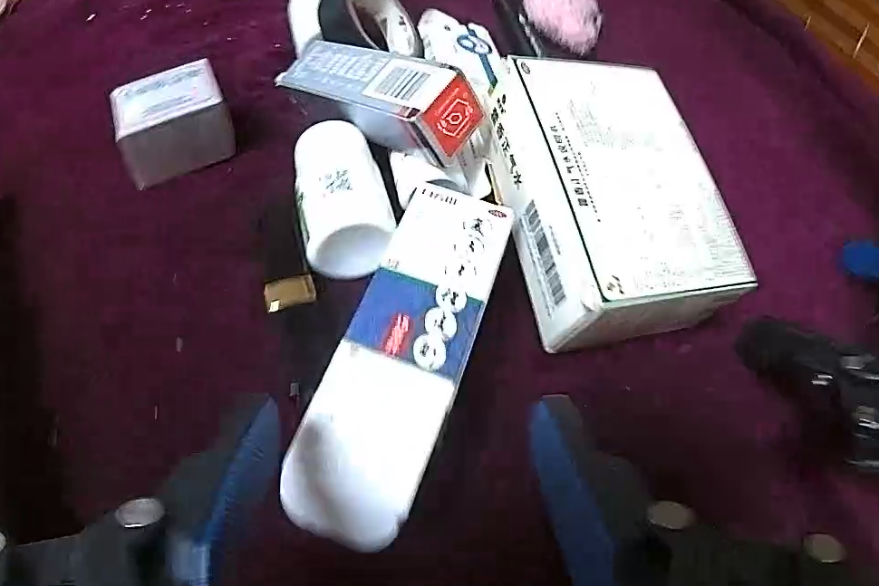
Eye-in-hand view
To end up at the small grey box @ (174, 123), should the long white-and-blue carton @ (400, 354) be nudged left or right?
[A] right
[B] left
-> B
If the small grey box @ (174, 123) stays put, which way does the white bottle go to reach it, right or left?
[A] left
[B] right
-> A
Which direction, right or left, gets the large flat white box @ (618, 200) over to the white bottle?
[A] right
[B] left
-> B
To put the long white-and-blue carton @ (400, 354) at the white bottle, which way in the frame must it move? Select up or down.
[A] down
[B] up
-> B
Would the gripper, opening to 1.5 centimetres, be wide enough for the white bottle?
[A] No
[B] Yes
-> A
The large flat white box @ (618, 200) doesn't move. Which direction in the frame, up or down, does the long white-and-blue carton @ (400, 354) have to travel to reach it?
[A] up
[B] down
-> A
